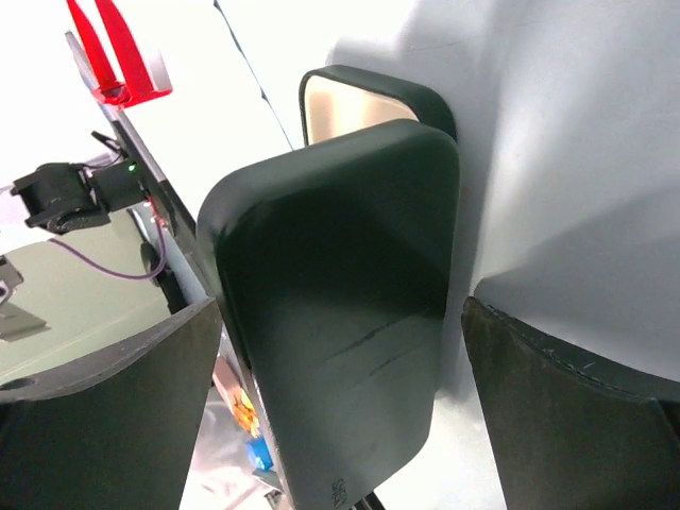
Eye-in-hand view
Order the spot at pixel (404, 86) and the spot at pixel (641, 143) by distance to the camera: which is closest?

the spot at pixel (641, 143)

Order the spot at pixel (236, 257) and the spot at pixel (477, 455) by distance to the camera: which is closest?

the spot at pixel (236, 257)

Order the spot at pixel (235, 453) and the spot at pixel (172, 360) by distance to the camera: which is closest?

the spot at pixel (172, 360)

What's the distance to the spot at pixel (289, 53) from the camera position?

around 180 mm

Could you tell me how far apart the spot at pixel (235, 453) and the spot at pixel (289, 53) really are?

around 956 mm

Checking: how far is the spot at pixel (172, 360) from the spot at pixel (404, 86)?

around 105 mm

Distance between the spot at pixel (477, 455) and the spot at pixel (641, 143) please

around 162 mm

